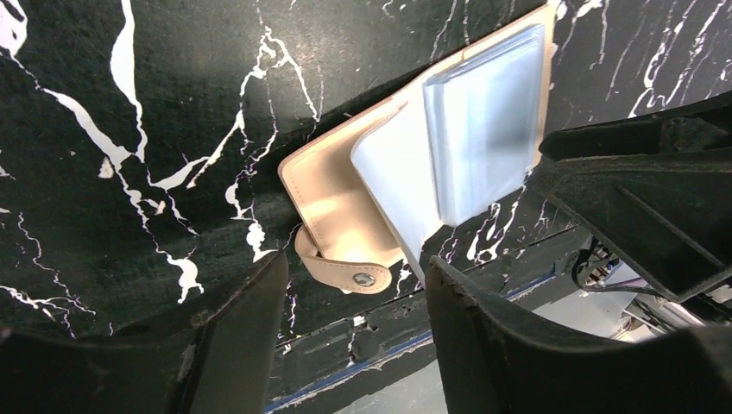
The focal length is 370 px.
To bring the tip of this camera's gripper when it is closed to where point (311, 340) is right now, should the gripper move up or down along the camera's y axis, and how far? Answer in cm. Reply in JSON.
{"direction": "down", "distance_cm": 6.9}

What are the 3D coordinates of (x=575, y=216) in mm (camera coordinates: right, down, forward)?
(106, 3, 182)

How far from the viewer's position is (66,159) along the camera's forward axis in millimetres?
119

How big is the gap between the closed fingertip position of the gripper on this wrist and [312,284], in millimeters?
73

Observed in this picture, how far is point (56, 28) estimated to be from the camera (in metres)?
0.10

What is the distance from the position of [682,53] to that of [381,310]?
0.975 ft

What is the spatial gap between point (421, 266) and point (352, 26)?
6.54 inches

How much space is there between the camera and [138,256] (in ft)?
0.49

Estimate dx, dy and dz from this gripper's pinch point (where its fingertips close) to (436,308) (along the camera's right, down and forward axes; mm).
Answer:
(27, 13, -31)

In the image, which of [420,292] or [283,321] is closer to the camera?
[283,321]

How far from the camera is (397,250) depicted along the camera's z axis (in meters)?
0.22

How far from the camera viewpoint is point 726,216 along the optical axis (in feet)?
0.49

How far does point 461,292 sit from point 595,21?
0.661ft

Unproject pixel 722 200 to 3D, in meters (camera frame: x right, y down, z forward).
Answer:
(0.146, -0.004, 0.148)

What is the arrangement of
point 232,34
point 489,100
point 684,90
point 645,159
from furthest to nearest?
1. point 684,90
2. point 489,100
3. point 645,159
4. point 232,34

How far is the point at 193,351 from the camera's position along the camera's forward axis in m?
0.06

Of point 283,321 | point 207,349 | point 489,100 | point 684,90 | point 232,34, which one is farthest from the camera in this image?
point 684,90

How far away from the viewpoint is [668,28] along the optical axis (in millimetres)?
250

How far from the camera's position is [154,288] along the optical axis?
0.16m

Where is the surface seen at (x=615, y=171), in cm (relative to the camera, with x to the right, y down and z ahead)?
(11.4, -1.8, 16.5)

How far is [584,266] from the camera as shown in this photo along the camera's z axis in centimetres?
41.4

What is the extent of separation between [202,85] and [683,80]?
14.68 inches

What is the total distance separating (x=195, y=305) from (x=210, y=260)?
0.09 meters

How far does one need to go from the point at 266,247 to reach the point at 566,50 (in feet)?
0.65

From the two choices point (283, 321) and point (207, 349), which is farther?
point (283, 321)

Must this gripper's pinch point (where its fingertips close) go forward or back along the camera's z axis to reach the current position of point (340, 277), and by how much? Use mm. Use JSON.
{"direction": "forward", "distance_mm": 20}

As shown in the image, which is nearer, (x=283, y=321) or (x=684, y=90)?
(x=283, y=321)
